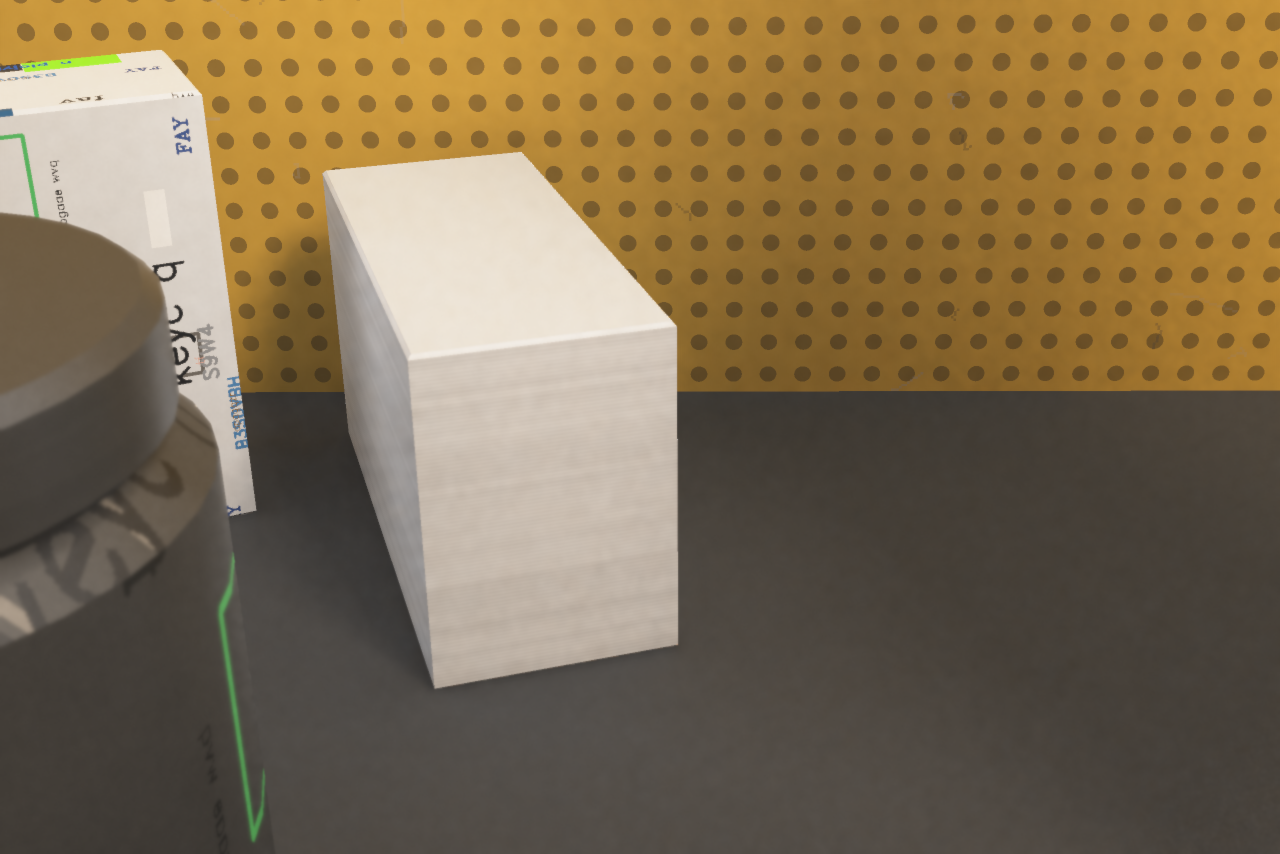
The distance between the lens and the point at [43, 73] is 31.0 cm.
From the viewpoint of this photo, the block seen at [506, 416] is 25.8 cm away.
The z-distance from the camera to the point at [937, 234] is 36.8 cm.
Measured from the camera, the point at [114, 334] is 15.4 cm away.
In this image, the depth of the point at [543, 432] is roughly 26.1 cm.
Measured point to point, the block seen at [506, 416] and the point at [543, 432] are 0.7 cm apart.
